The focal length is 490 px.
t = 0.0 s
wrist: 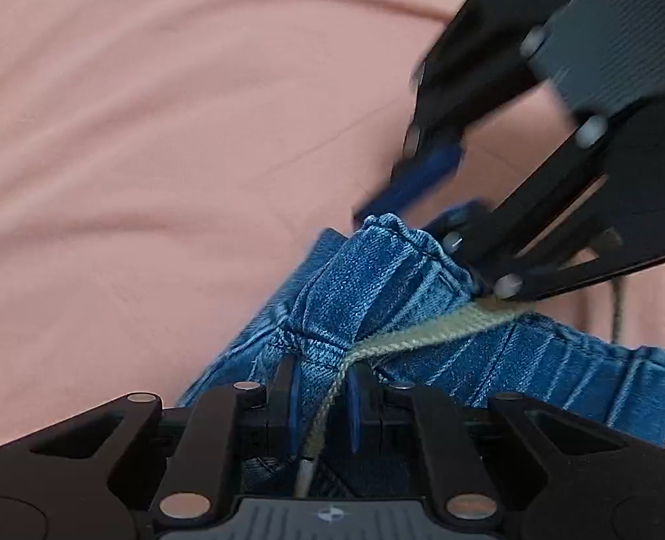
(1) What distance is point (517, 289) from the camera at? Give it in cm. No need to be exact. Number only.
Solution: 13
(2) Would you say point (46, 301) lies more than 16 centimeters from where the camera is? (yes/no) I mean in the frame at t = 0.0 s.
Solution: Yes.
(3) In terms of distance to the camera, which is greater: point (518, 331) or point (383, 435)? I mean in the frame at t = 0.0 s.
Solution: point (518, 331)
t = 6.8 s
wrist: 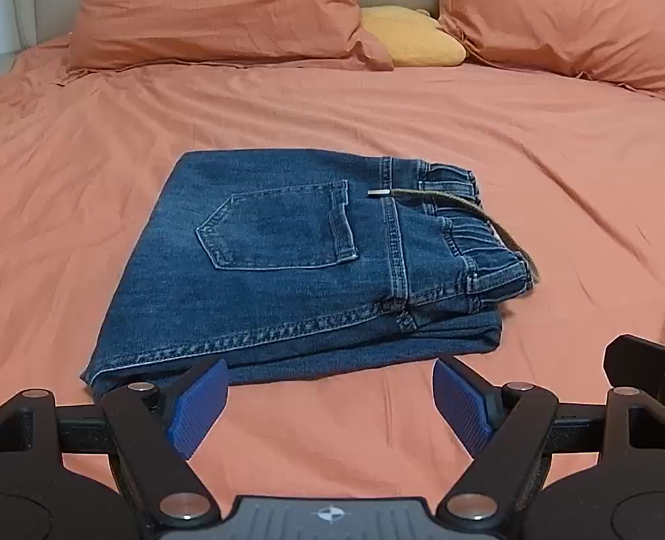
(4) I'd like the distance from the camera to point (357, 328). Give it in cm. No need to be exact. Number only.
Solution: 38
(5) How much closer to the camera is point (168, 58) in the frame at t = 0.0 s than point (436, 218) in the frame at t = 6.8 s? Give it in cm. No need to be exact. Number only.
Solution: 12
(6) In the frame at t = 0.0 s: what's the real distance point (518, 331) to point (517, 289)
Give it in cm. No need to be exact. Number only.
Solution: 3
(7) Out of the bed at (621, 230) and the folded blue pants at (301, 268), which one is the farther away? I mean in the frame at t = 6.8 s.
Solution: bed
